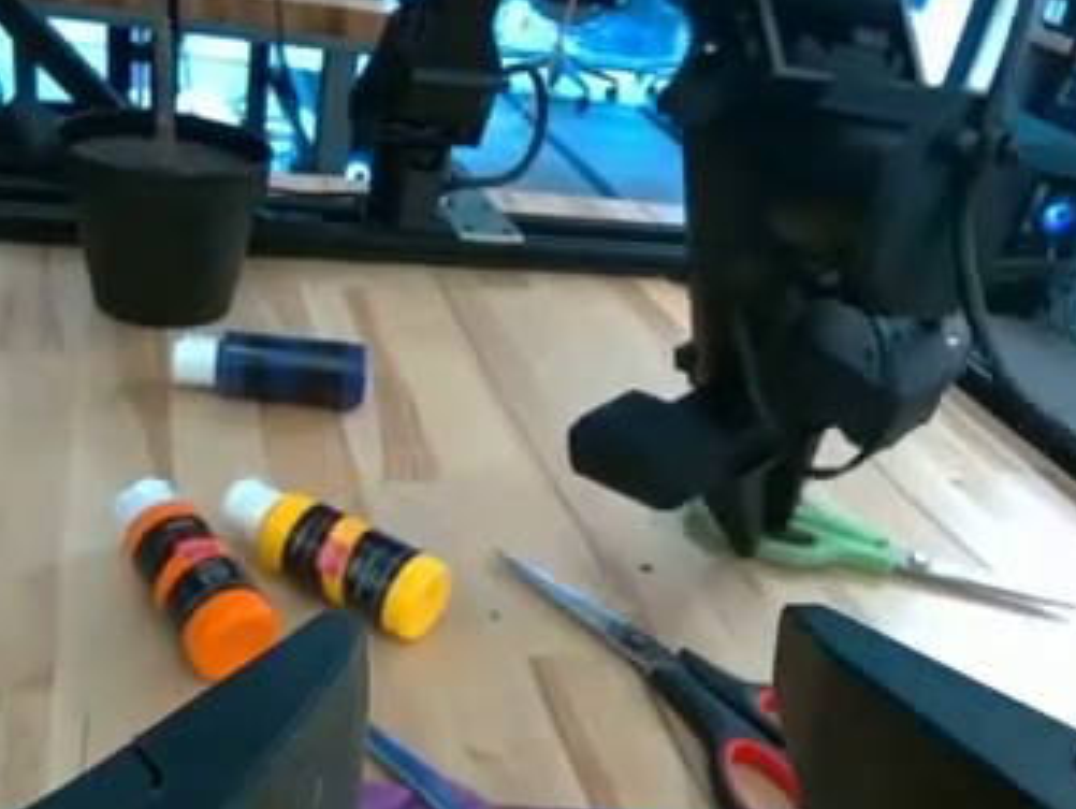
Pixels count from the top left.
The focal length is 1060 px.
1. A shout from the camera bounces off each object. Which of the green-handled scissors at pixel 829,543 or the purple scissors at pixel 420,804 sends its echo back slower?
The green-handled scissors.
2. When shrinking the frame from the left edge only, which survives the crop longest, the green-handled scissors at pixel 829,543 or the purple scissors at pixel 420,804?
The green-handled scissors.
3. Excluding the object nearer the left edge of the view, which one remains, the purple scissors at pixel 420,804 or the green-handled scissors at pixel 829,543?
The green-handled scissors.
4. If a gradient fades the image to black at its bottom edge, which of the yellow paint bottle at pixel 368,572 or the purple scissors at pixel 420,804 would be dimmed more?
The purple scissors.
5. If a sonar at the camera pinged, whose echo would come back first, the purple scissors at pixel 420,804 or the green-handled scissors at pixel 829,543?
The purple scissors.
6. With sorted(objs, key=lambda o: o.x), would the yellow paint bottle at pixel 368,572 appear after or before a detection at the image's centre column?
Before.
